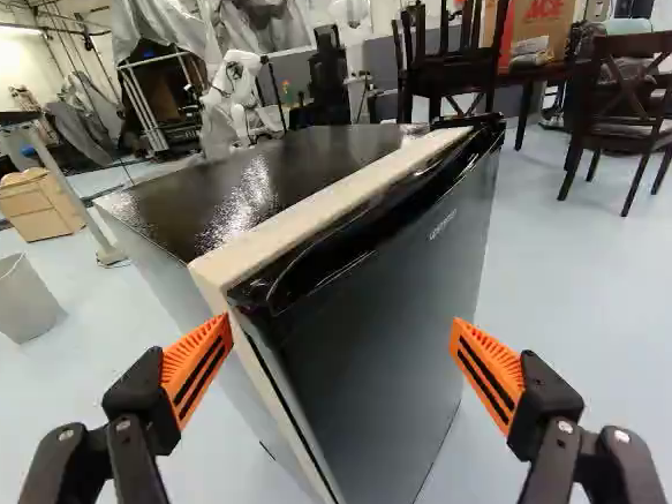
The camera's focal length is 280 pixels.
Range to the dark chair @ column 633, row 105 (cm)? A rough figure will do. 136
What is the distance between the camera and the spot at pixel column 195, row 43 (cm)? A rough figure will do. 410
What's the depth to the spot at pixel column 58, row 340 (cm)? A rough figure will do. 137
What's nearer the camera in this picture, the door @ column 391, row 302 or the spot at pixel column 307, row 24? door @ column 391, row 302
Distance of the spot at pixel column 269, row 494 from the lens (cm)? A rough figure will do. 69
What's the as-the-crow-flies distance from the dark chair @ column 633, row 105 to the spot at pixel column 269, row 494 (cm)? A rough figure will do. 232
